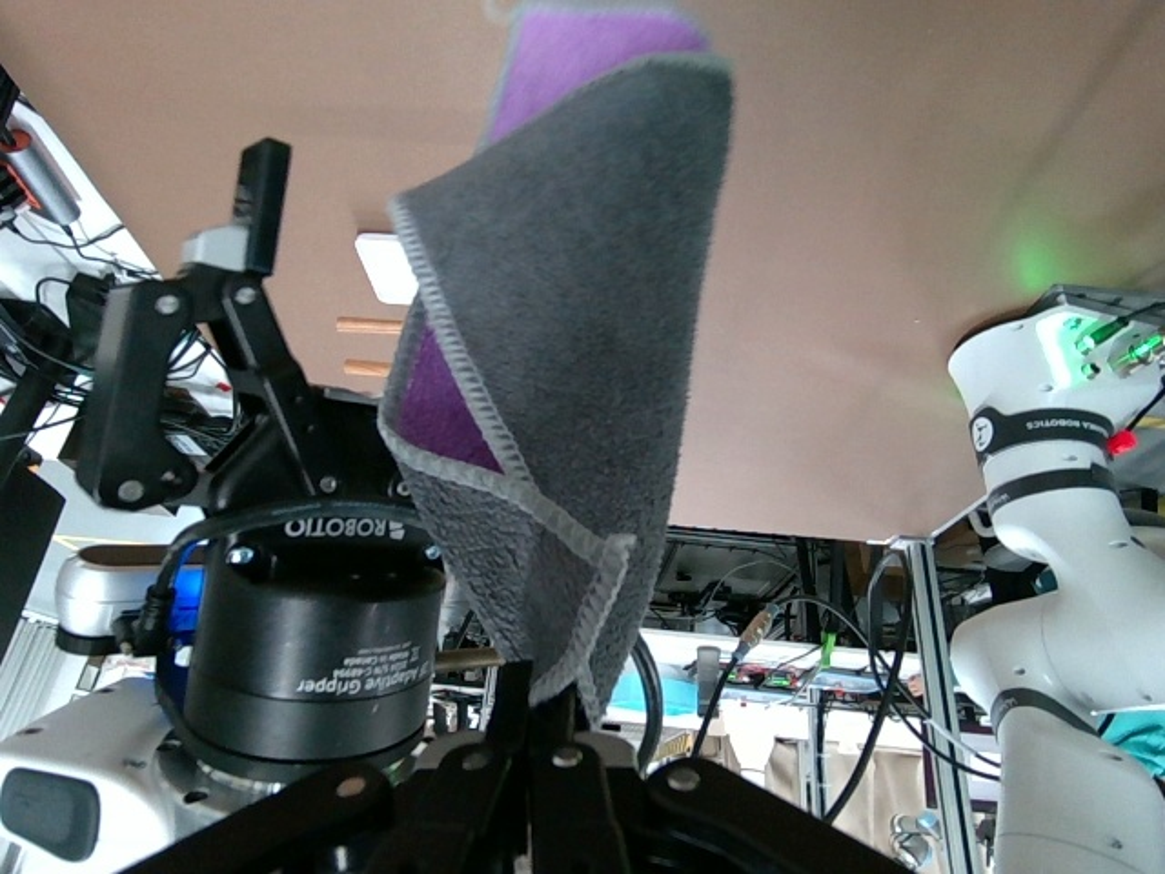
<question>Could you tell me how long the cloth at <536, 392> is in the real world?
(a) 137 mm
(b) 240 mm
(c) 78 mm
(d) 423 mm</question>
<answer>(a) 137 mm</answer>
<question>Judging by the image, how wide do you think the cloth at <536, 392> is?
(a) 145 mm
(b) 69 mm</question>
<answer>(b) 69 mm</answer>
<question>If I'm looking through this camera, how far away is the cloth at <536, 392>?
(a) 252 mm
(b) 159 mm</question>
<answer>(b) 159 mm</answer>
